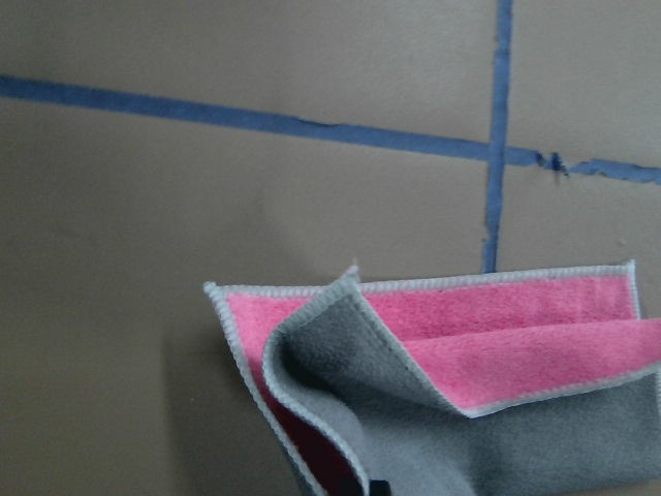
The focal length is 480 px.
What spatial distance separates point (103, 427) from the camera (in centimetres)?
22.2

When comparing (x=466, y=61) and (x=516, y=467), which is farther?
(x=466, y=61)

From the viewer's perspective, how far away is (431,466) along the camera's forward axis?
235 mm

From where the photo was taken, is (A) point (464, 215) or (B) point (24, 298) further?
(A) point (464, 215)

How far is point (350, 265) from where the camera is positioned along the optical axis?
246 millimetres

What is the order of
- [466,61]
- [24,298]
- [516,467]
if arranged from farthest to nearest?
1. [466,61]
2. [516,467]
3. [24,298]

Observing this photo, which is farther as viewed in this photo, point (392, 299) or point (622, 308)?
point (622, 308)

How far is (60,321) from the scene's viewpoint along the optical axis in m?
0.221

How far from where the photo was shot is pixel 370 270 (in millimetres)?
248

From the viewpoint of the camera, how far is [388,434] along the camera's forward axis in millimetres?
228

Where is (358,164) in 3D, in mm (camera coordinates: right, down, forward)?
(15, -45, 251)

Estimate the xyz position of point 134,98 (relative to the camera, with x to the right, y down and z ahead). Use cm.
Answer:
(-9.5, -7.4, 23.2)

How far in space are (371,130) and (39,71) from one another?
162mm

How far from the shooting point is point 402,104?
257 mm

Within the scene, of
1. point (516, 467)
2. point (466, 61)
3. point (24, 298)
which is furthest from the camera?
point (466, 61)

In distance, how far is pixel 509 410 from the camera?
247 millimetres

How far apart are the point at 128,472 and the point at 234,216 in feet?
0.425

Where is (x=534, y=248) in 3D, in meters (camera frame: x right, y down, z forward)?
(0.112, -0.001, 0.266)

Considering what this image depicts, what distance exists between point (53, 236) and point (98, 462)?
0.350 feet

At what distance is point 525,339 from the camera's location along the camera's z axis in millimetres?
254

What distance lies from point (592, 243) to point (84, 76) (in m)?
0.281

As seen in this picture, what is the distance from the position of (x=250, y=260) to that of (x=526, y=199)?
0.508 feet

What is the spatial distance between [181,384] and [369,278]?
10.5cm
